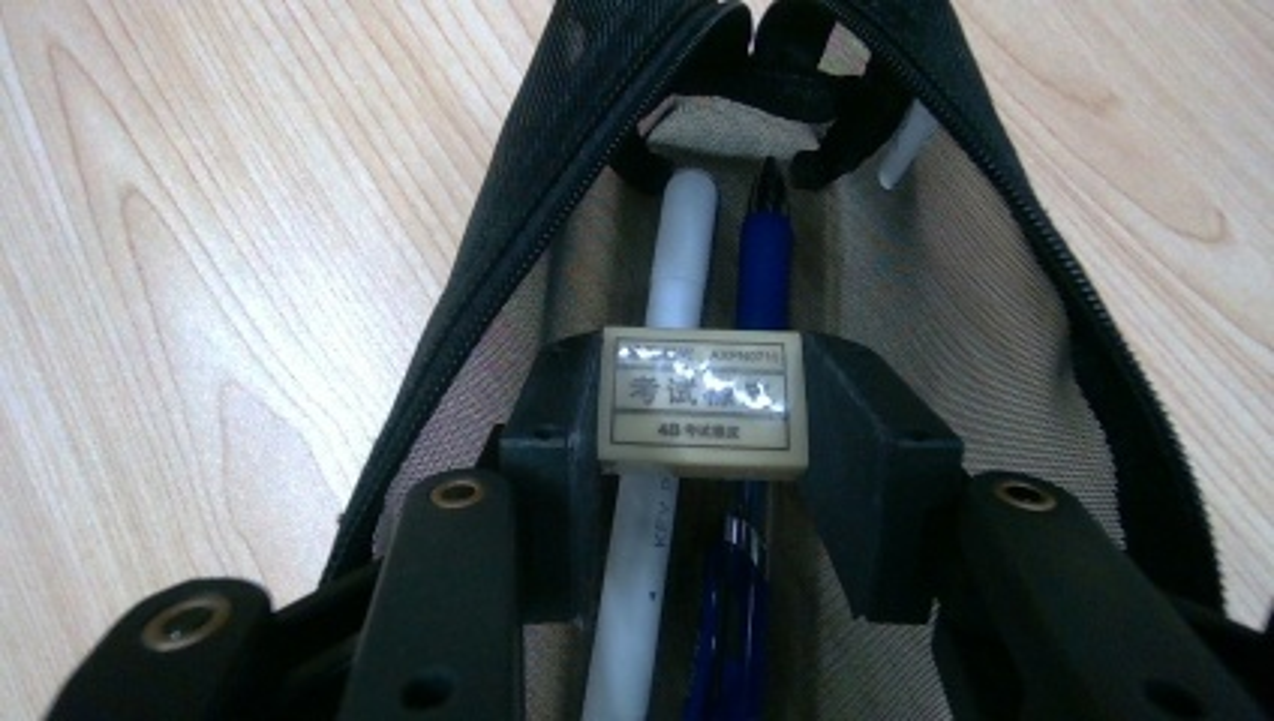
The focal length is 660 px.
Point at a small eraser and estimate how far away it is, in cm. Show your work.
Position in the image: (701, 401)
Edges: (702, 474), (705, 330)
Apparent size = sqrt((705 - 702)^2 + (474 - 330)^2) = 144 px
Physical size: about 2.2 cm
Depth = focal length * physical size / apparent size = 660 * 2.2 / 144 = 10.1 cm
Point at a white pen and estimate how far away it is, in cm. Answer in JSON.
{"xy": [677, 256], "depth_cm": 14.8}
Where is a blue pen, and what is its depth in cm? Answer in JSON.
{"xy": [761, 271], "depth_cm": 14.9}
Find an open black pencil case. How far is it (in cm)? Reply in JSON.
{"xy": [497, 271], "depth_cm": 8.2}
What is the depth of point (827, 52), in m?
0.128
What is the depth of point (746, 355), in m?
0.098
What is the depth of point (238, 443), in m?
0.150
